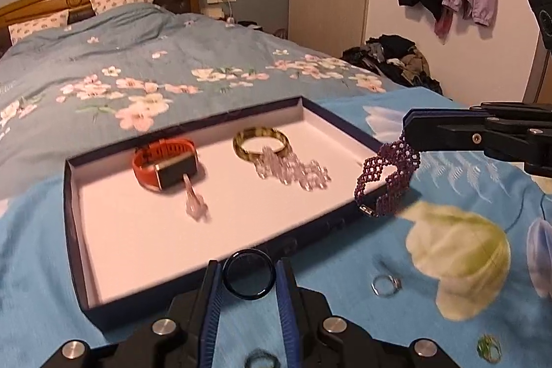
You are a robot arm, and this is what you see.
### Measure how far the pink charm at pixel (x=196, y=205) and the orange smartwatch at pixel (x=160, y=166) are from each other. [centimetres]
5.0

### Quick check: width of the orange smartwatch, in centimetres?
6.2

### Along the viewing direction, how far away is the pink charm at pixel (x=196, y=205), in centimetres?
25.7

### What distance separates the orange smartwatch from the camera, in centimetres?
26.6

